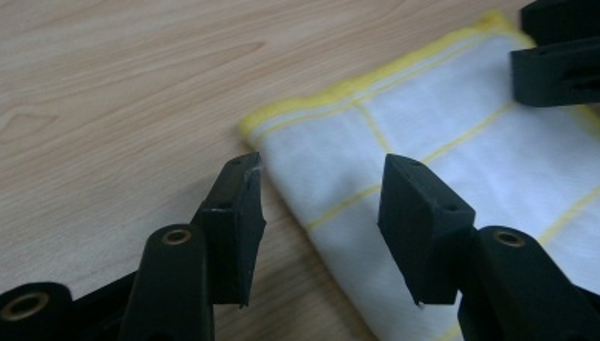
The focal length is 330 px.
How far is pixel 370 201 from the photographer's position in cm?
10.3

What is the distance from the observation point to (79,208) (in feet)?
0.361

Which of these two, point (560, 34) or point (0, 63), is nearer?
point (0, 63)

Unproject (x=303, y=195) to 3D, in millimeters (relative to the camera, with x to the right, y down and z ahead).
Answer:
(1, 9, 116)

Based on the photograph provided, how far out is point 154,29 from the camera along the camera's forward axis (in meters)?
0.151

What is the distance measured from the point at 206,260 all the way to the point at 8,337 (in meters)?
0.030

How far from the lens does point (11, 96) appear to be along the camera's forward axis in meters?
0.125

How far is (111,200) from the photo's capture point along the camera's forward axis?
113mm

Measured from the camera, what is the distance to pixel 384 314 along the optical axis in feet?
0.338

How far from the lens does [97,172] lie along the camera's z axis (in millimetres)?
116

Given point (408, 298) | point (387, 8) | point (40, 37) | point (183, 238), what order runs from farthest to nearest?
point (387, 8)
point (40, 37)
point (408, 298)
point (183, 238)

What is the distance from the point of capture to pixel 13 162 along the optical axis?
0.113 metres

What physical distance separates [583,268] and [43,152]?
18.7cm

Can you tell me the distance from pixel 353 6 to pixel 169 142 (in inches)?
4.81

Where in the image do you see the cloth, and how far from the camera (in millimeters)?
(458, 146), 138 millimeters

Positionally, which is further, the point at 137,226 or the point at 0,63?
the point at 0,63

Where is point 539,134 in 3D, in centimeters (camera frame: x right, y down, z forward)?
(10.5, -1.6, 14.7)
